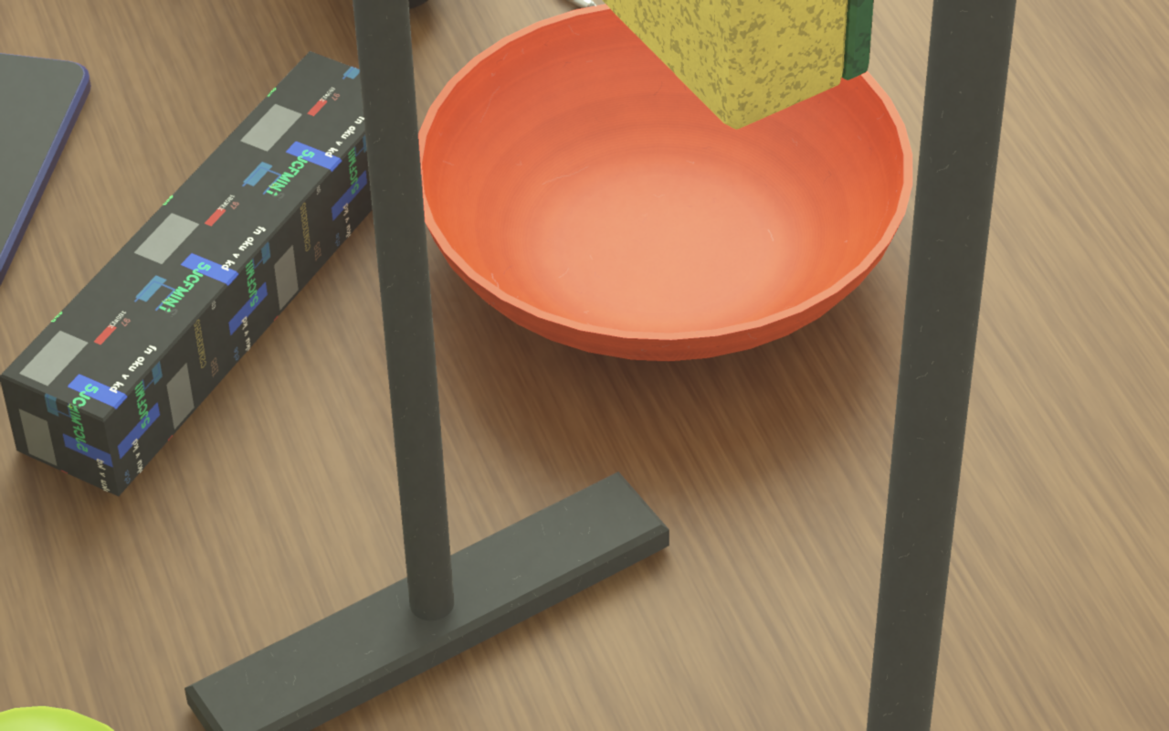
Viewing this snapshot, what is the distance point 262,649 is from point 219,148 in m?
0.204

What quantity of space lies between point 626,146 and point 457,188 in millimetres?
74

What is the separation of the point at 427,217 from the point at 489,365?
0.055 m

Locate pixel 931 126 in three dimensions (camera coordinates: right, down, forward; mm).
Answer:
(61, -42, 516)

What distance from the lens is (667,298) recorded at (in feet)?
3.347

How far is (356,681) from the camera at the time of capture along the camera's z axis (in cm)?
89.8

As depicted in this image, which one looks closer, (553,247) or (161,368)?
(161,368)

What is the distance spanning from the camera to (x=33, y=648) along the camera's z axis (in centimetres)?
92.4

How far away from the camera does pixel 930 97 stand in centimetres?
51.2

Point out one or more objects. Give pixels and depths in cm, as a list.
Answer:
- box (195, 283): 98.0 cm

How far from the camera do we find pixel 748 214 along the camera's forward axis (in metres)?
1.049

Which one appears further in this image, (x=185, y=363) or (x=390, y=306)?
(x=185, y=363)

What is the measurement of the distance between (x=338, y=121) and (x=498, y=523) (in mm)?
169

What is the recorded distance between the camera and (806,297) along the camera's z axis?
100.7 cm

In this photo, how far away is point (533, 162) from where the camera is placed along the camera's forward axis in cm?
106.0

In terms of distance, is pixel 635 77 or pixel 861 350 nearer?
pixel 861 350

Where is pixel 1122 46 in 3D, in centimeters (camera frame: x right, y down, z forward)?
(20.5, -12.2, 111.5)

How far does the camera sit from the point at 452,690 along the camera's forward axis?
2.985ft
